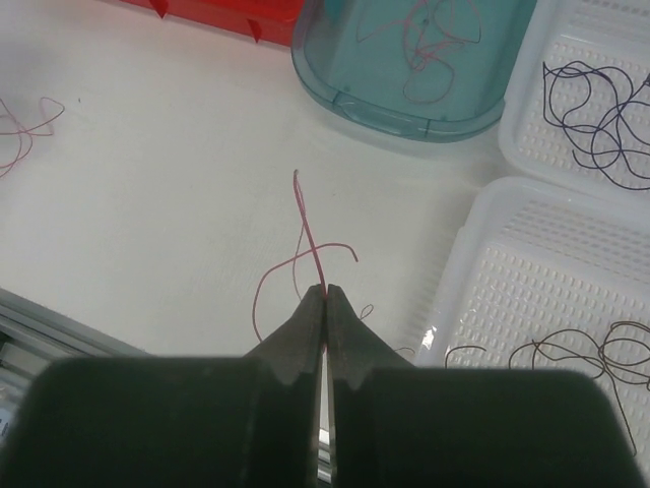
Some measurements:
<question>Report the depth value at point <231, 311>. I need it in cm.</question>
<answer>Approx. 47.9 cm</answer>
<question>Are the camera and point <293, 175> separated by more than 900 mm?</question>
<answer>No</answer>
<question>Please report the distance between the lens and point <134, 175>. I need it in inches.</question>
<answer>Approx. 20.4 in</answer>
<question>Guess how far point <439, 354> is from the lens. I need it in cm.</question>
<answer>Approx. 43.5 cm</answer>
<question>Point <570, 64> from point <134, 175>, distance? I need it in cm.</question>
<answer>Approx. 56.7 cm</answer>
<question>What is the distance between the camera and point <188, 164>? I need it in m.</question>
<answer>Approx. 0.514 m</answer>
